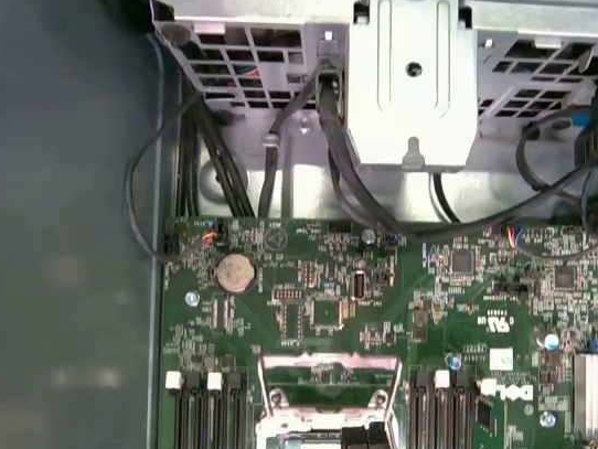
Operator: If the picture were flipped upside down, would the round coin battery at (236, 273) be above the metal drive cage?
Robot: Yes
Operator: Someone faces the lens and wants the metal drive cage. Starting from the round coin battery at (236, 273), which way should they reach, their left or right?
Robot: Left
Operator: For an observer opposite the camera and looking at it, does the metal drive cage appear to the left of the round coin battery at (236, 273)?
Robot: Yes
